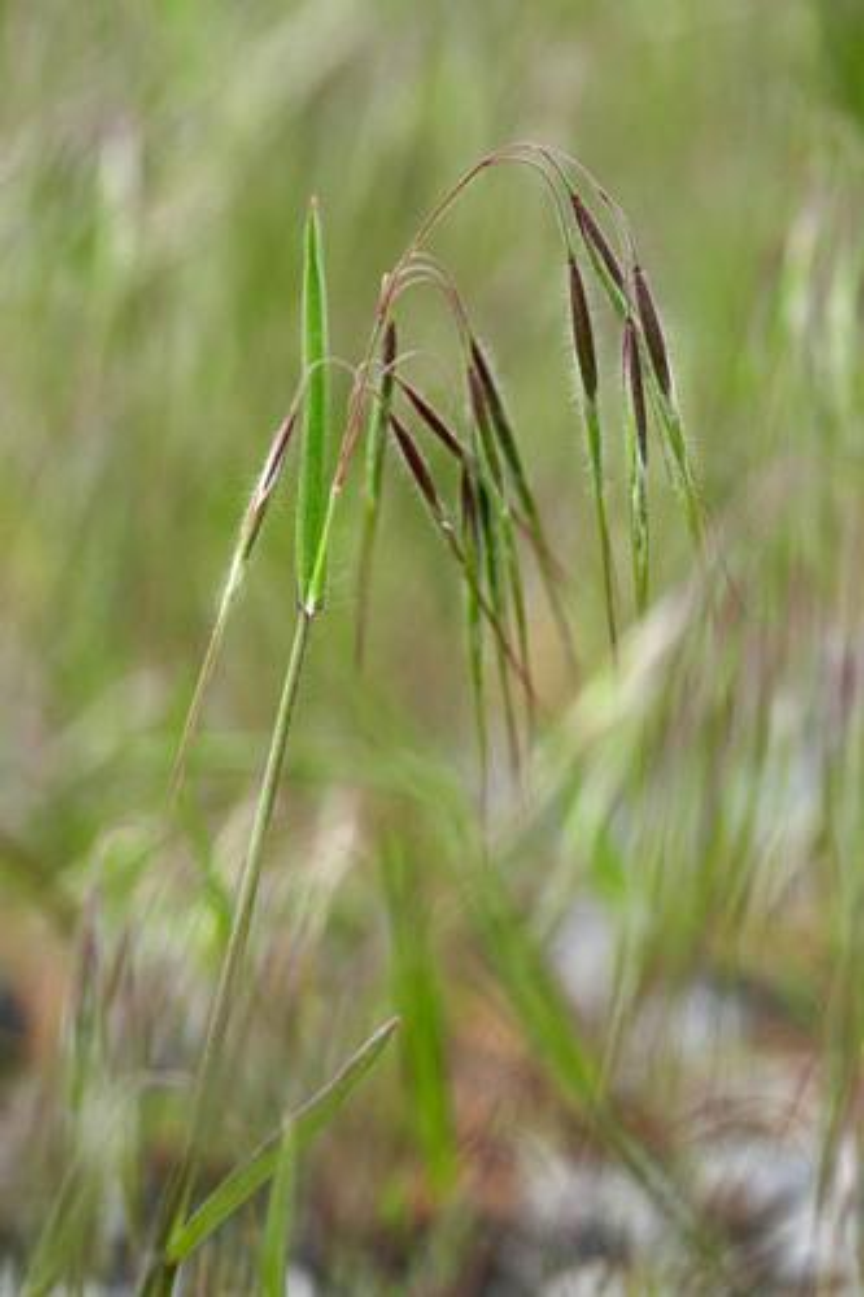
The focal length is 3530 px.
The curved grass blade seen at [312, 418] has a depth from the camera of 249 mm.
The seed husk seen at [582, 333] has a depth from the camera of 247 mm.
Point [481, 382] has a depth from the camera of 254 mm.
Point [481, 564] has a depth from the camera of 259 mm.
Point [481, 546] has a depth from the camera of 259 mm.
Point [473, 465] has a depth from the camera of 258 mm.
